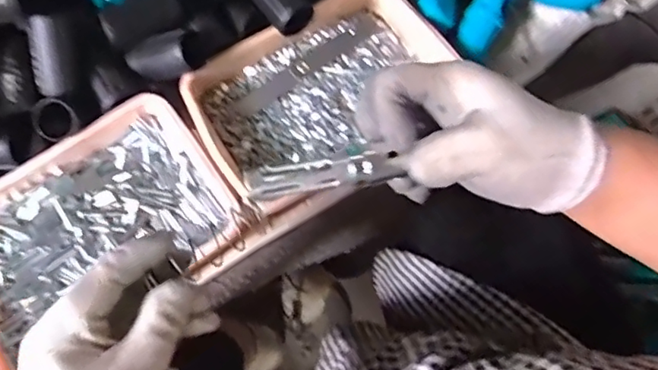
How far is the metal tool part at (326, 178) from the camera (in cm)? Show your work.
Edges: (246, 188), (400, 162)
Real size ≈ 8.7 cm
Size in pixels = √((400 − 246)² + (188 − 162)²) = 156 px
Focal length ≈ 560 px
Depth = focal length × real size / size in pixels = 560 × 8.7 / 156 = 31.2 cm
